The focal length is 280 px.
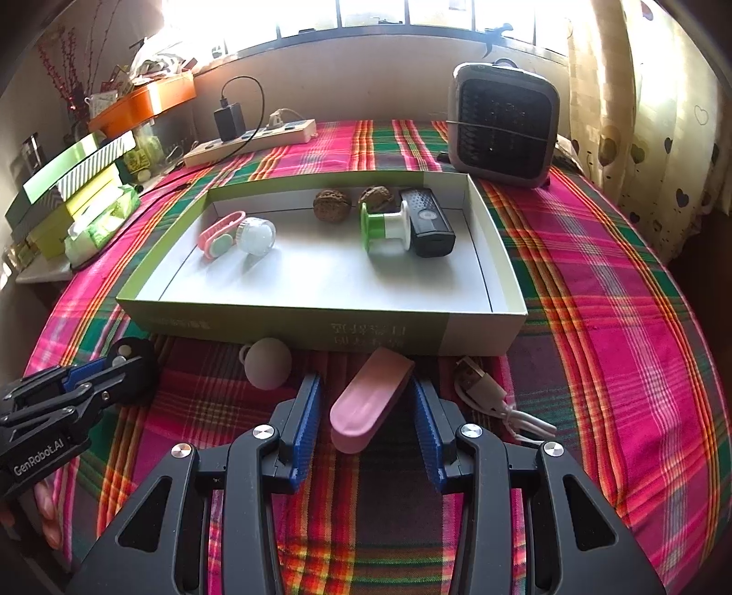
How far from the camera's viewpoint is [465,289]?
16.3cm

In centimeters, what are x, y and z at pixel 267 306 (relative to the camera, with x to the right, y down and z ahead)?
(-4.2, 0.0, 11.7)

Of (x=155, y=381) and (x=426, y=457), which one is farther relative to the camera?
(x=155, y=381)

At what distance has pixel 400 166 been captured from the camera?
29.0 cm

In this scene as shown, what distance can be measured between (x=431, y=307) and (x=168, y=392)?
0.538 feet

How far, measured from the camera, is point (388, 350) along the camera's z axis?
12.3 centimetres

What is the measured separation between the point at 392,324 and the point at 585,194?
346 millimetres

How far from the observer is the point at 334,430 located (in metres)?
0.097

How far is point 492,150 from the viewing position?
23.0cm

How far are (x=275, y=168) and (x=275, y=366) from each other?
289 mm

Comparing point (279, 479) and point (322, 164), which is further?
point (322, 164)

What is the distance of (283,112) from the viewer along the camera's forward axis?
1.364 feet

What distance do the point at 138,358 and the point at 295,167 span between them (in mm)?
283

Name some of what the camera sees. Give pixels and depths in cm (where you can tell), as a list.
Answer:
- power strip [285,138]: 37.8 cm
- black box [428,222]: 17.4 cm
- white USB cable [494,403]
- green tray [320,323]: 12.1 cm
- grey fan heater [503,124]: 20.5 cm
- white knob [268,369]: 12.1 cm

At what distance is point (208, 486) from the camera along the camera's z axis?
0.062m

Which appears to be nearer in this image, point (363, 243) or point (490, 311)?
point (490, 311)

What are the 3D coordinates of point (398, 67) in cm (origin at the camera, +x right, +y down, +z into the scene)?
(7.0, -48.3, 41.3)

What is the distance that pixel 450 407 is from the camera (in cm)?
9.1
